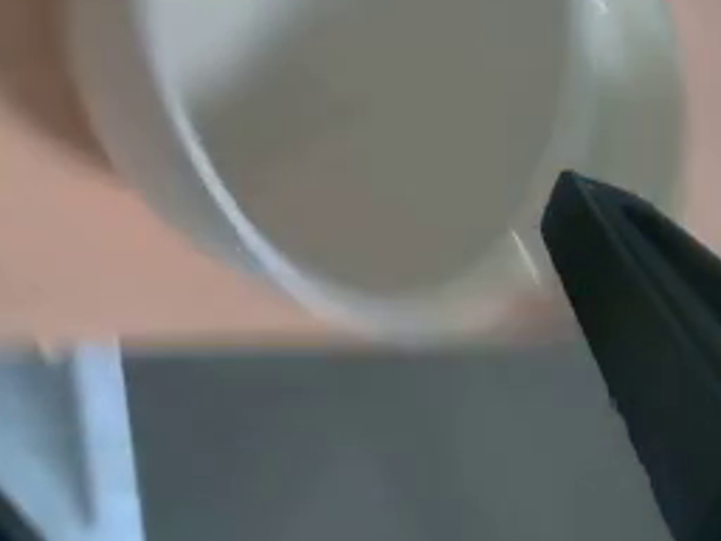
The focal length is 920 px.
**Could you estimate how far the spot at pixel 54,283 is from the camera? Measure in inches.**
7.9 in

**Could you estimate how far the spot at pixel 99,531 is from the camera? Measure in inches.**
46.7 in

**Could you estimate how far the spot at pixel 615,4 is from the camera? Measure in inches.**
15.2 in

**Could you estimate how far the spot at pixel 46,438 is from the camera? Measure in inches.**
43.1 in

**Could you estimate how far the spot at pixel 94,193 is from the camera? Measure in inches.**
8.2 in

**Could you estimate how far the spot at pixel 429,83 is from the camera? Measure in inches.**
10.1 in

